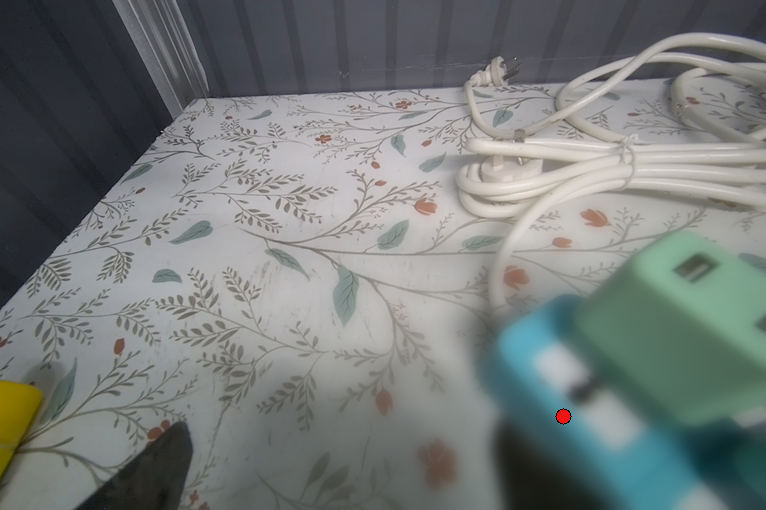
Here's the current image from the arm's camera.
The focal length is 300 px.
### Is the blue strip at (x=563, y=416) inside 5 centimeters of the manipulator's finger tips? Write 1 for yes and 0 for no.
0

